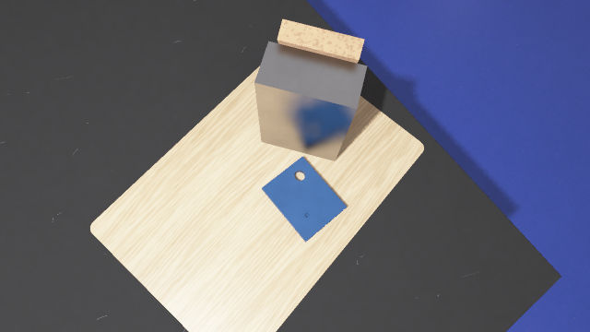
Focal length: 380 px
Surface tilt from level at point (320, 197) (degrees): 0°
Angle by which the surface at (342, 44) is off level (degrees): 19°
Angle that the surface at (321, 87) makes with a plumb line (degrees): 90°
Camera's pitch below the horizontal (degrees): 71°
